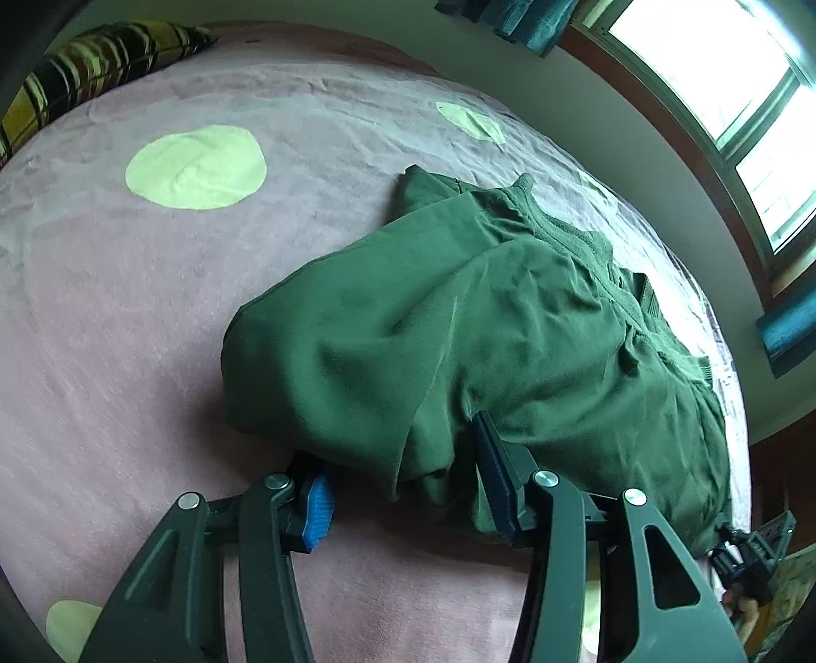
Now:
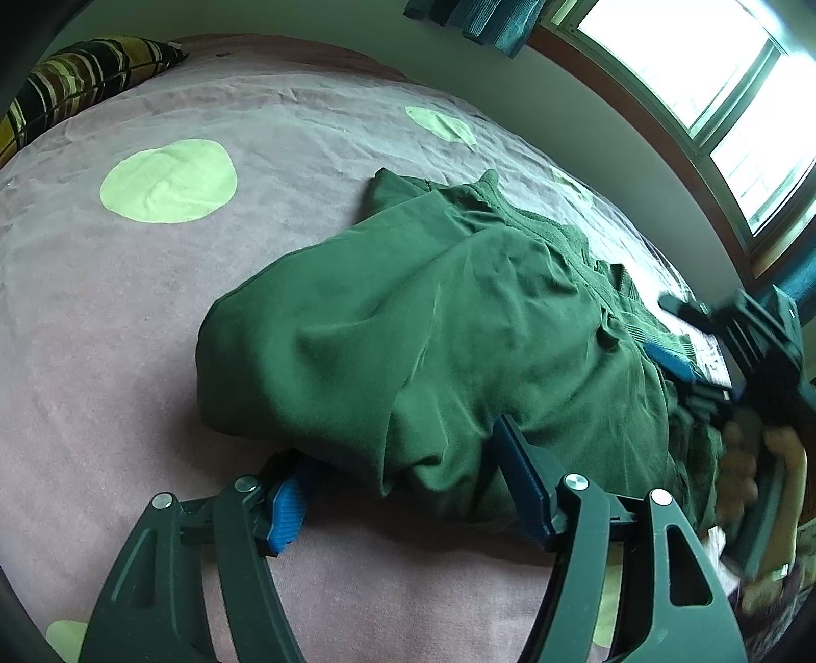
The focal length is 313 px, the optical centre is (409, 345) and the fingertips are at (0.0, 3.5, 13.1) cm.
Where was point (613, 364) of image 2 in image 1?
[628, 388]
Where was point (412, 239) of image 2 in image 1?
[438, 246]
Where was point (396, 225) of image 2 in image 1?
[425, 229]
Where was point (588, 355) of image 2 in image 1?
[606, 375]
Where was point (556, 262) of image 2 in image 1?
[581, 276]
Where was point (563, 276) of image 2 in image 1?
[587, 291]
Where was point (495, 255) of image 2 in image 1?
[515, 268]
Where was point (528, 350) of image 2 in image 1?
[541, 366]
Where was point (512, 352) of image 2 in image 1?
[525, 368]
